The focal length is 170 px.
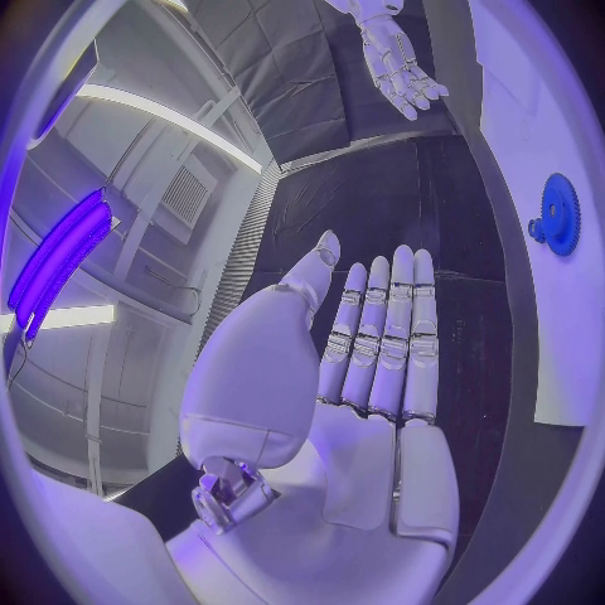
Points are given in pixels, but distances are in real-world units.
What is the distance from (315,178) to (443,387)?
1235 mm

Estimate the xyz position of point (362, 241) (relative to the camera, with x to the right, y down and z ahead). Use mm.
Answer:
(281, -249, 806)

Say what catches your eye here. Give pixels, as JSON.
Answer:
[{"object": "palm", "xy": [366, 380]}]

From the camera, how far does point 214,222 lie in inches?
70.70

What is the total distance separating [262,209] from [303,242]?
0.624 metres

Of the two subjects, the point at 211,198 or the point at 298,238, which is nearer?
the point at 298,238

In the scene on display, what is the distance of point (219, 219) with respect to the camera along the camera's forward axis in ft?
5.897

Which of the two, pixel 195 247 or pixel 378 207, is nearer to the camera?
pixel 378 207

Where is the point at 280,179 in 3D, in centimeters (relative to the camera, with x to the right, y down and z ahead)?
(-22.2, -87.1, 134.8)

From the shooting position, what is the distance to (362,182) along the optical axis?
872 millimetres

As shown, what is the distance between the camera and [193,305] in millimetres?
1622

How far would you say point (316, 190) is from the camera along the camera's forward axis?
3.465 feet

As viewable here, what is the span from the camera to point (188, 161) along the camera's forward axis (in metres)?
1.356

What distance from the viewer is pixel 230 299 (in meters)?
1.328

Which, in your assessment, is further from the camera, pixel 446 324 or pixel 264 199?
pixel 264 199

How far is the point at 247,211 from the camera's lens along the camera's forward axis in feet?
5.055

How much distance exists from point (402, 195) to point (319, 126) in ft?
2.023

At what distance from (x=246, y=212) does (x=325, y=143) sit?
0.940 metres
